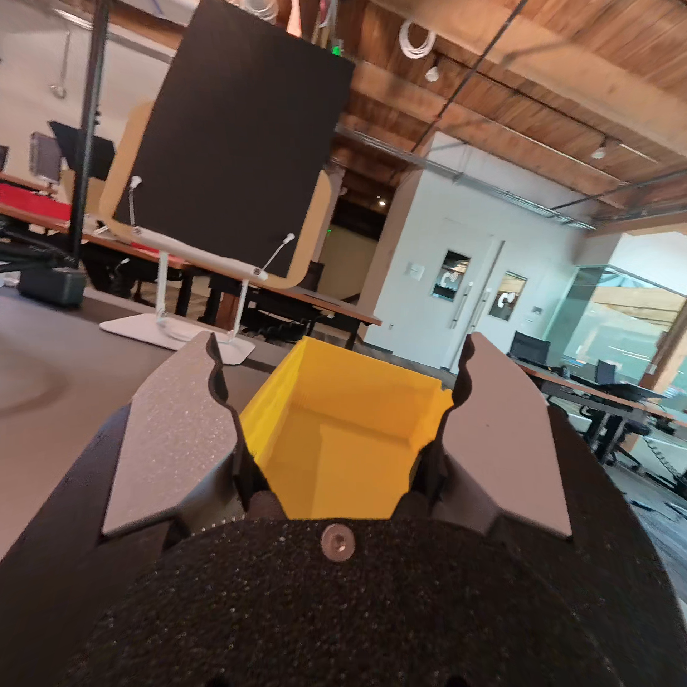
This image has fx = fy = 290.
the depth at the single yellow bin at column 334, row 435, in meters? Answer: 0.37m
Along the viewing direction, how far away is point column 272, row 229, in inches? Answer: 20in
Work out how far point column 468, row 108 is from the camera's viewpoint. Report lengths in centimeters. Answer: 365cm
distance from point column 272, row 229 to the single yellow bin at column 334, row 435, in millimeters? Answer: 360mm
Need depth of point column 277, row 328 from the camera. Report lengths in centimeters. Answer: 176cm
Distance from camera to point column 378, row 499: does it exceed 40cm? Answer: no
